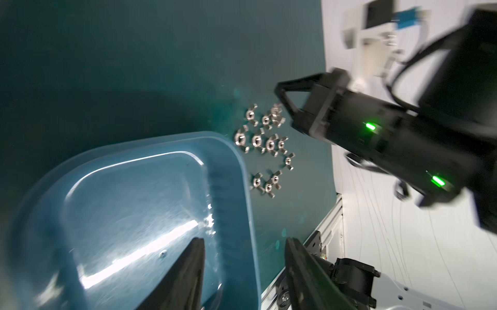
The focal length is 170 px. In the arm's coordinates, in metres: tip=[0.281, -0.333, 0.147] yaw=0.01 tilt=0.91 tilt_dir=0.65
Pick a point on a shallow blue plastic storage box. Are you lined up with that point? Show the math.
Shallow blue plastic storage box: pixel (125, 203)
Where the gripper would land if lowered vertically: (159, 203)
Gap right in the picture ≈ -0.031 m
Gap up in the picture ≈ 0.004 m
Picture right, in the arm's axes = (cos(yaw), sin(yaw)) = (cos(0.01), sin(0.01)) = (1.000, 0.010)
Picture up, in the arm's axes = (-sin(yaw), cos(yaw)) = (-0.010, 1.000)
Move = gap right × picture right + gap up × picture up = -0.031 × (1.000, 0.010) + 0.004 × (-0.010, 1.000) = (-0.031, 0.004) m
New position = tip + move = (0.281, -0.333) + (-0.031, 0.004) = (0.250, -0.329) m
Distance to move = √((-0.031)² + 0.004²) = 0.031 m
Lined up (within 0.02 m)? 0.031 ≥ 0.02, so no
